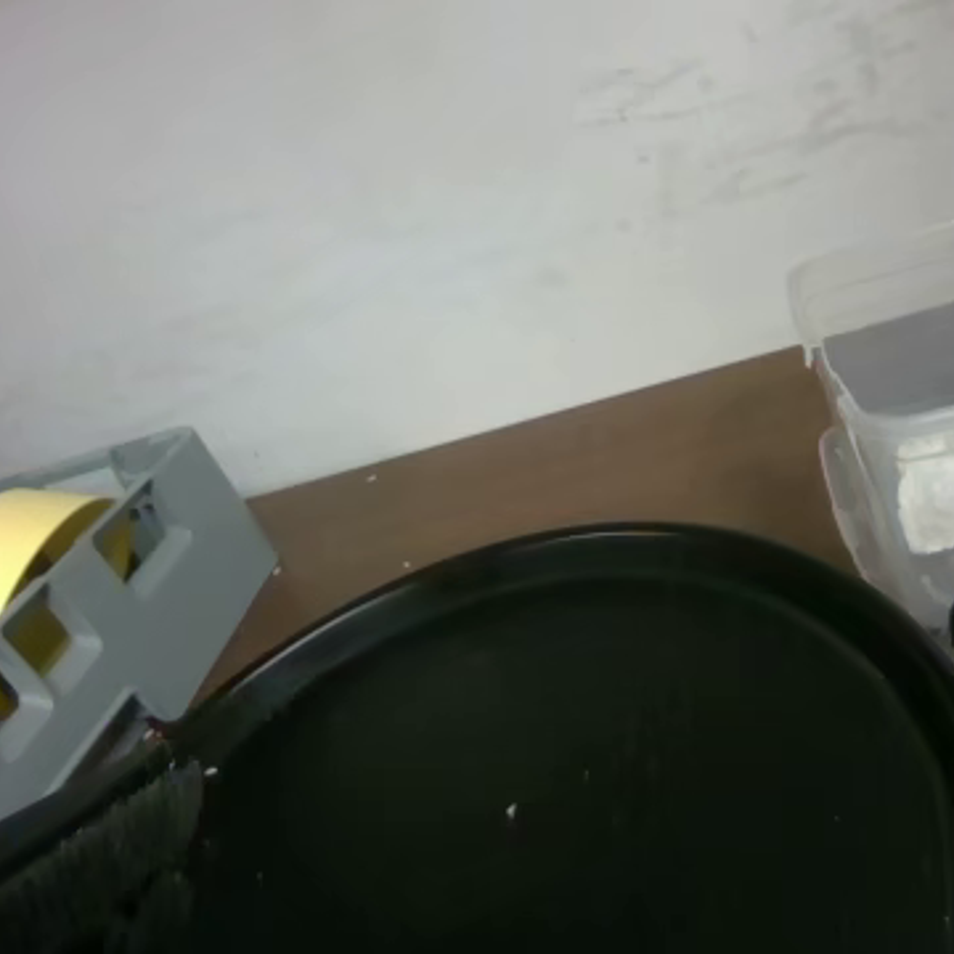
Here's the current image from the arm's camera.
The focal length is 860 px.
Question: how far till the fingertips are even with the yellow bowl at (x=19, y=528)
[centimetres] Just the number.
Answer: 28.3

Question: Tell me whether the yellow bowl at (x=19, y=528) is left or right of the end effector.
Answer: left

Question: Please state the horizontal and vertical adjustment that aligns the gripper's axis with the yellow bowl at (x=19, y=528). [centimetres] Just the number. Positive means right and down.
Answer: [-27.9, 12.0]

